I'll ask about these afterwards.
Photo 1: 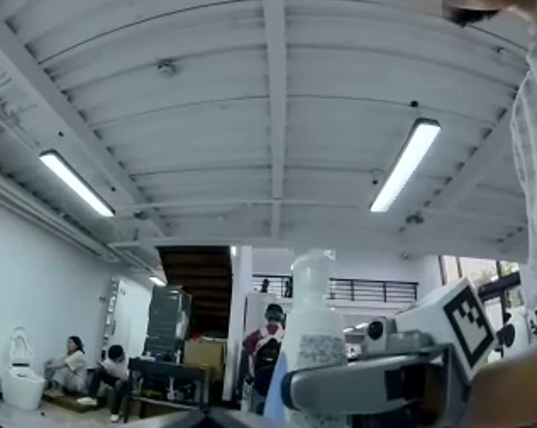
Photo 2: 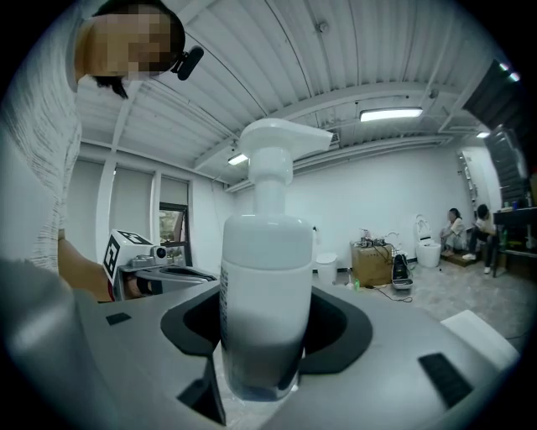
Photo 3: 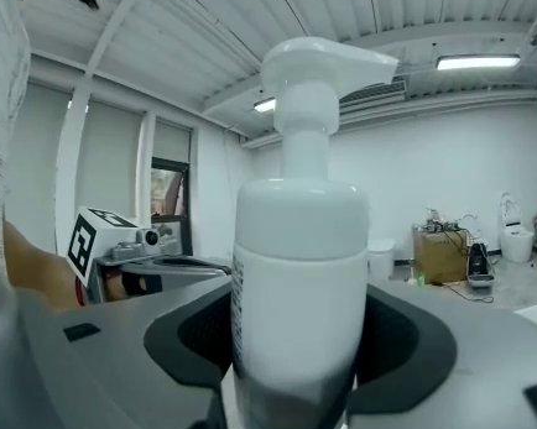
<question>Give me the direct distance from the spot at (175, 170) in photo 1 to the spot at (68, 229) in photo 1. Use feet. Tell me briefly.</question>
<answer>It comes to 6.2 feet.</answer>
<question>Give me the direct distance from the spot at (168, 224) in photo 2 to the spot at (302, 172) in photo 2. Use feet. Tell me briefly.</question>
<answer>Somewhere around 11.1 feet.</answer>
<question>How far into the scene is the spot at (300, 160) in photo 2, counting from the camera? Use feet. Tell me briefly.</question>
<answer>I'd estimate 8.6 feet.</answer>
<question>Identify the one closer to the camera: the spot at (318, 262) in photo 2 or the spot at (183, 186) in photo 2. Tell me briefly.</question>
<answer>Should be the spot at (318, 262) in photo 2.</answer>
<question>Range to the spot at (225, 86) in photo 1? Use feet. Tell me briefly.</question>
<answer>It's about 6.4 feet away.</answer>
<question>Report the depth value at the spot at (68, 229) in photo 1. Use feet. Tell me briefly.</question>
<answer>About 9.7 feet.</answer>
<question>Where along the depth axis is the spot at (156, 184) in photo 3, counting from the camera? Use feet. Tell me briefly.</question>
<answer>8.8 feet, roughly.</answer>
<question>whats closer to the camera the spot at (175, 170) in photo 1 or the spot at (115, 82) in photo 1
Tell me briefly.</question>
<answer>The spot at (115, 82) in photo 1 is nearer the lens.</answer>
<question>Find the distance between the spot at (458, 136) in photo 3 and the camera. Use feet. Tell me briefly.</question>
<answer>Depth: 6.3 feet.</answer>
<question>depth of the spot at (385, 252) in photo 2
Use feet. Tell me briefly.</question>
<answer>5.1 feet, roughly.</answer>
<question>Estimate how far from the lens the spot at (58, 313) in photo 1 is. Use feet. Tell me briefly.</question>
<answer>It's 9.4 feet away.</answer>
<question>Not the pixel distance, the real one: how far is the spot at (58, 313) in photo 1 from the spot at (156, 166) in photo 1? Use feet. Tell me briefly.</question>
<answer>Roughly 9.3 feet.</answer>
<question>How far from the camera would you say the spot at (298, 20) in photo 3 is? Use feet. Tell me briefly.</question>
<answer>Around 3.9 feet.</answer>
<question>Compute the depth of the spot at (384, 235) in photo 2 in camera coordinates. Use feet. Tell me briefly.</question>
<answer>7.0 feet.</answer>
